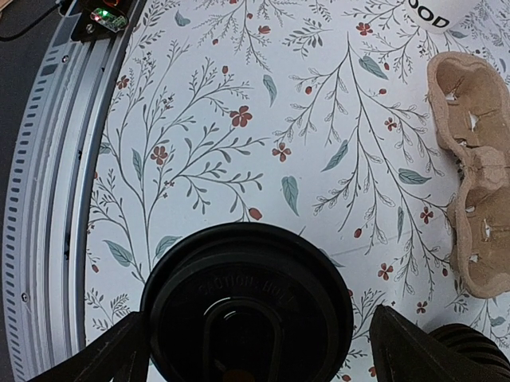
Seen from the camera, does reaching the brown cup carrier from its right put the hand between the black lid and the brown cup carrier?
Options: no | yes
no

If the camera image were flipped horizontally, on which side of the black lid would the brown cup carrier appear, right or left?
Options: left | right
left

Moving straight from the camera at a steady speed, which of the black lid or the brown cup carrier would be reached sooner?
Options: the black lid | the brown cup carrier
the black lid

